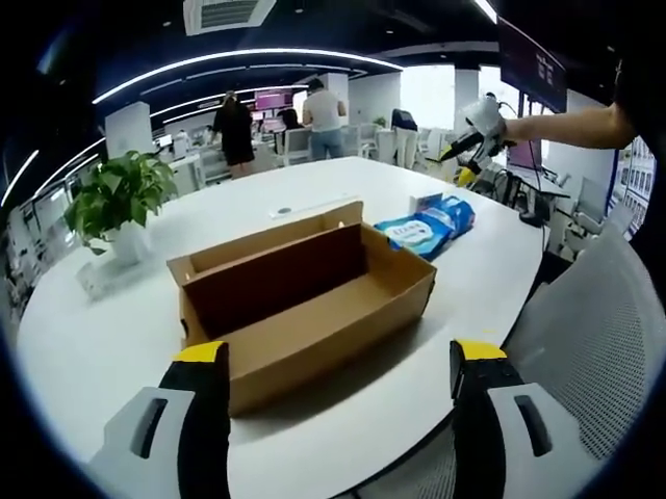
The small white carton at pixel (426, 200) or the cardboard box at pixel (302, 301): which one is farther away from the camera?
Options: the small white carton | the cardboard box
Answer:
the small white carton
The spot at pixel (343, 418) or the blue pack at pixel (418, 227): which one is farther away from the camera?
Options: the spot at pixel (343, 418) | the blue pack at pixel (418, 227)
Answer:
the blue pack at pixel (418, 227)
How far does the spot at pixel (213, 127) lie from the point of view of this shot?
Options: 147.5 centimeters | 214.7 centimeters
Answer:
214.7 centimeters
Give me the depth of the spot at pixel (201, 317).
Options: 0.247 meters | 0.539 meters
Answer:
0.247 meters
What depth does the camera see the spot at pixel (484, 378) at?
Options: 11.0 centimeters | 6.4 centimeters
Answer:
6.4 centimeters
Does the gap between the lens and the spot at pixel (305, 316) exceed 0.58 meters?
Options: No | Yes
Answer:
No
